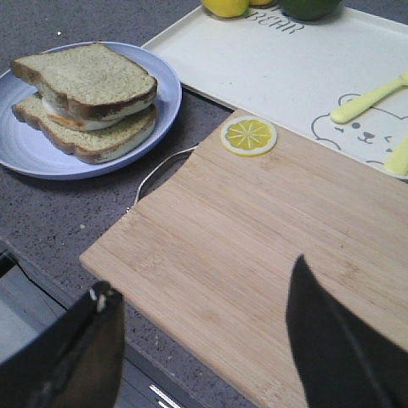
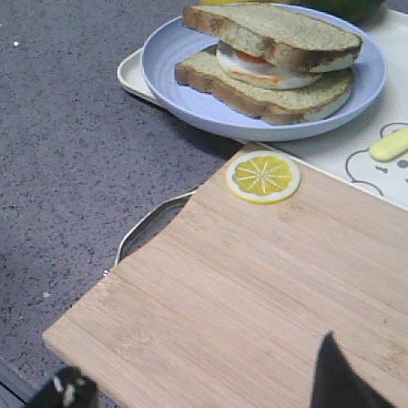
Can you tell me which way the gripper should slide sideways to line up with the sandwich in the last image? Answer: Right
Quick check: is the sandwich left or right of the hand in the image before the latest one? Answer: Left
